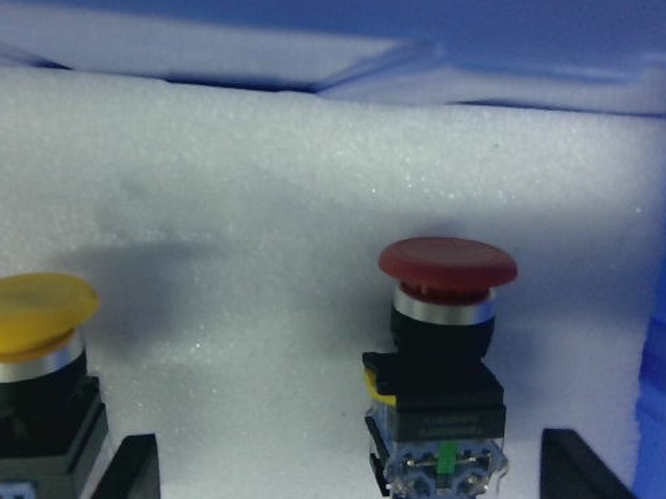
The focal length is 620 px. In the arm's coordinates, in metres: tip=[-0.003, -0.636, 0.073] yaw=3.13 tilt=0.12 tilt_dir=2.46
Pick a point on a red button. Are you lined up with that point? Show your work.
Red button: pixel (437, 269)
Where the gripper would land: (320, 371)
Error right in the image ~ 0.030 m
Error up in the image ~ 0.040 m
Image right, in the arm's axes = (cos(yaw), sin(yaw)) = (cos(3.13), sin(3.13)) = (-1.000, 0.012)
Image up, in the arm's axes = (-sin(yaw), cos(yaw)) = (-0.012, -1.000)
Move = error right * image right + error up * image up = 0.030 * (-1.000, 0.012) + 0.040 * (-0.012, -1.000) = (-0.030, -0.040) m
Target = tip + move = (-0.003, -0.636) + (-0.030, -0.040) = (-0.033, -0.676) m
Distance to move = sqrt((-0.030)**2 + (-0.040)**2) = 0.050 m
Lined up (within 0.02 m)? 0.050 >= 0.02, so no
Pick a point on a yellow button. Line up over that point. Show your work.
Yellow button: pixel (15, 314)
Where the gripper would land: (320, 371)
Error right in the image ~ -0.084 m
Error up in the image ~ 0.033 m
Image right, in the arm's axes = (cos(yaw), sin(yaw)) = (cos(3.13), sin(3.13)) = (-1.000, 0.012)
Image up, in the arm's axes = (-sin(yaw), cos(yaw)) = (-0.012, -1.000)
Move = error right * image right + error up * image up = -0.084 * (-1.000, 0.012) + 0.033 * (-0.012, -1.000) = (0.084, -0.034) m
Target = tip + move = (-0.003, -0.636) + (0.084, -0.034) = (0.081, -0.670) m
Distance to move = sqrt(0.084**2 + (-0.034)**2) = 0.091 m
Lined up already (within 0.02 m)? 0.091 >= 0.02, so no
